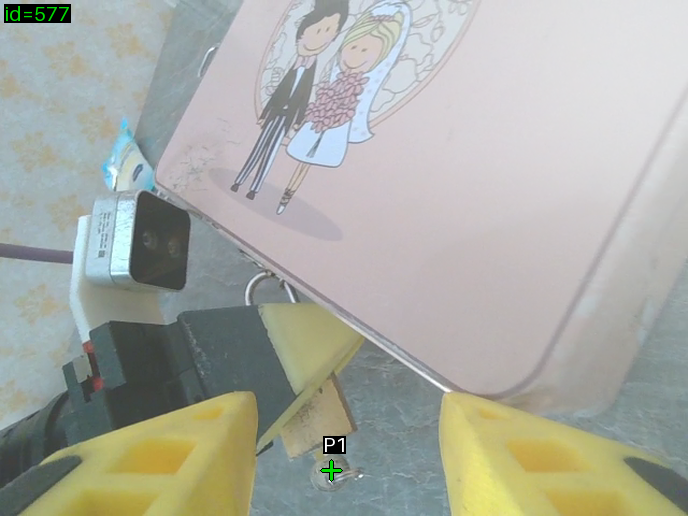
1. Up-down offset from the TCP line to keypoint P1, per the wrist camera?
Down 7.8 cm.
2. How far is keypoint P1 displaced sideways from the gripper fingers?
Left 0.7 cm.
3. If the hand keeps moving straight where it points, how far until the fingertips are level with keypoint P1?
4.4 cm.
